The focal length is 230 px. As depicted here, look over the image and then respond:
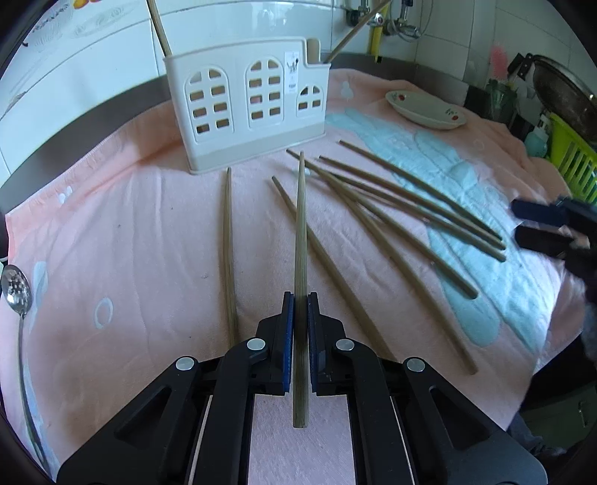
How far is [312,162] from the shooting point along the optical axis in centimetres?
25.3

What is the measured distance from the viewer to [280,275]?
0.159 m

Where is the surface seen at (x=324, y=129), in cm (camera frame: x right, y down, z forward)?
(3.4, -15.9, 29.8)

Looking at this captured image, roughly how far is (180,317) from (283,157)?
20.5cm

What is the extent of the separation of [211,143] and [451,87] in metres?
0.604

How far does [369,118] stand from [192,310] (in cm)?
40.3

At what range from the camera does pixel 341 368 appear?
0.231 ft

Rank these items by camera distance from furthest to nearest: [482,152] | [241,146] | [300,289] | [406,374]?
[482,152] > [241,146] > [300,289] > [406,374]

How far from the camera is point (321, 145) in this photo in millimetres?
281

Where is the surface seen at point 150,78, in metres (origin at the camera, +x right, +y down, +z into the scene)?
(-0.227, -0.245, 0.223)

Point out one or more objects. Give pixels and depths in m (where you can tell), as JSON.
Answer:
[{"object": "slotted spoon", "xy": [14, 291]}, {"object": "green basket", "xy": [575, 160]}, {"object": "shallow bowl", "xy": [425, 110], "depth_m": 0.405}, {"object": "pink towel", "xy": [130, 231], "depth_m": 0.180}, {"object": "cream utensil holder", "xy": [246, 108], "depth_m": 0.211}]

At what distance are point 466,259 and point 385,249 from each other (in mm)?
83

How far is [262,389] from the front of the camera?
0.066 meters

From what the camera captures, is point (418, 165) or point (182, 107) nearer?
point (182, 107)

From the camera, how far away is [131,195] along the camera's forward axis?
21.6cm

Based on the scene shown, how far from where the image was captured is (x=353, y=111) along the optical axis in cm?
38.2

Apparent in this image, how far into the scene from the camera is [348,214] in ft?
0.650

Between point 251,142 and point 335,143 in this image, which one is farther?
point 335,143
